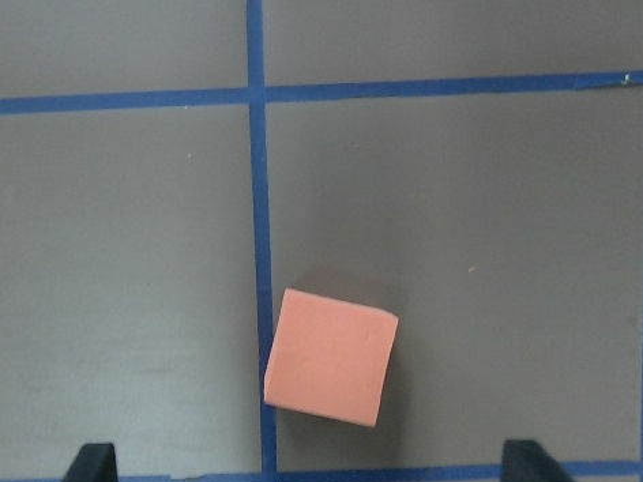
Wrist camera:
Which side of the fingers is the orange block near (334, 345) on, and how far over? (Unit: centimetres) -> right: 2.3 centimetres
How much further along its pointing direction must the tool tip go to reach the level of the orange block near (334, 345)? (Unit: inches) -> about 7.1 inches
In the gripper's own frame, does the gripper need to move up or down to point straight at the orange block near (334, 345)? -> down
